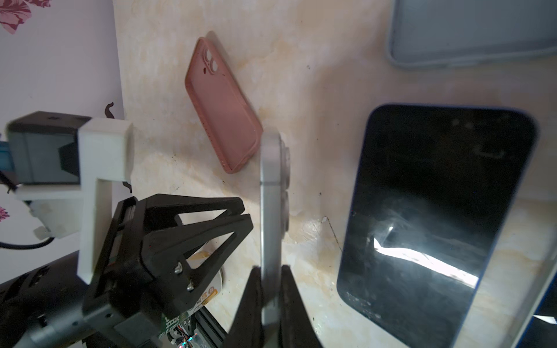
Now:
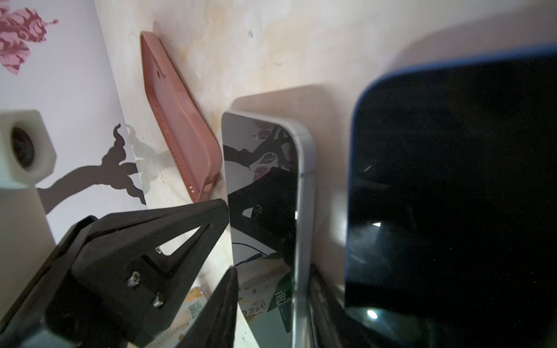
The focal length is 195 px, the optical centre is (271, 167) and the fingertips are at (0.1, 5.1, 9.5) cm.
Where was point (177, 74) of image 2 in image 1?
[231, 75]
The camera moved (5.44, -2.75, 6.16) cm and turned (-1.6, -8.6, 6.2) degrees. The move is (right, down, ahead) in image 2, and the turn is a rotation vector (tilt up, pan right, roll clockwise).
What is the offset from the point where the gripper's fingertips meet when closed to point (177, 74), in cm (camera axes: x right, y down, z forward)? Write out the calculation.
Match in image 1: (231, 75)
Lens distortion: small
Corrected for the turn = (231, 75) rotated by (1.6, 8.6, -6.2) degrees = (251, 74)
Disparity in x = 251 - 177 = 74 px
Pixels from centre = 251 - 271 = -20 px
Depth = (focal length × move right - pixels from centre × move ahead) / disparity = (195 × 5.44 - (-20) × 6.16) / 74 = (1060.8 - (-123.2)) / 74 = 1184 / 74 = 16.0 cm
Right of the camera ≈ -7.6 cm
Down from the camera ≈ -7.1 cm
From the fingertips = (right, down, depth) - fingertips = (-7.6, -7.1, 16.0) - (0.1, 5.1, 9.5) = (-7.7, -12.2, 6.5) cm
Is that point where the fingertips would close? no
